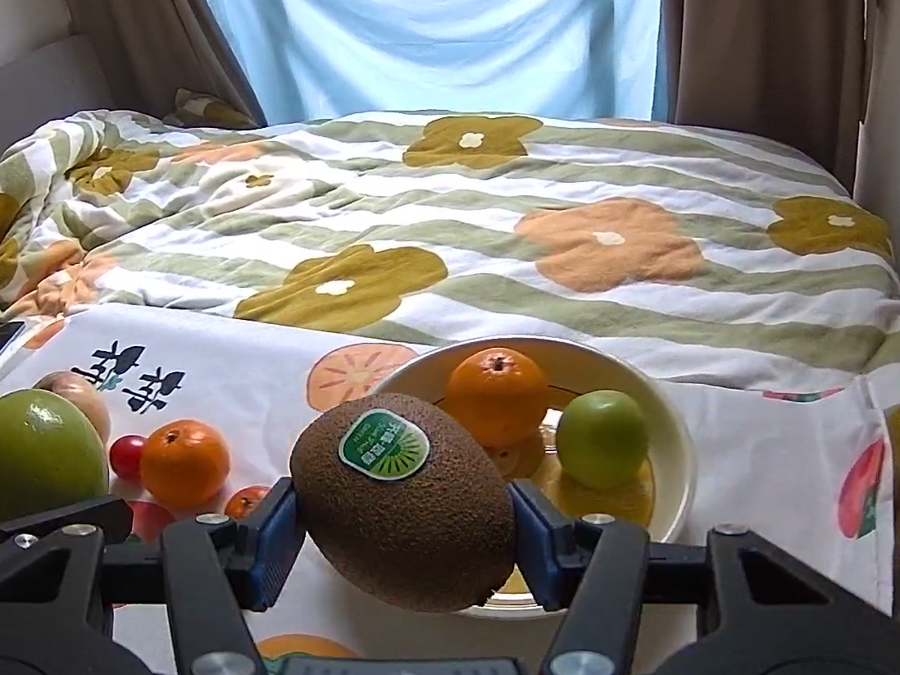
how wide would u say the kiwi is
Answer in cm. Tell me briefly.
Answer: About 5.6 centimetres across.
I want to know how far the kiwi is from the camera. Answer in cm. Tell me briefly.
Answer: 11.9 centimetres from the camera.
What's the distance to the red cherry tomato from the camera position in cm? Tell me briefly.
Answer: That's 37.8 centimetres.
